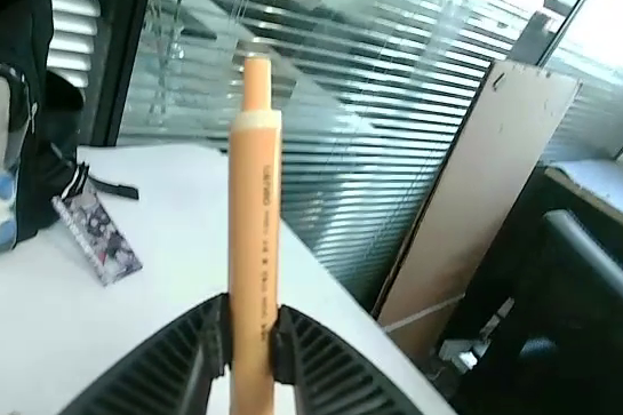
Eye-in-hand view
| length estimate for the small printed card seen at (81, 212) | 9 centimetres |
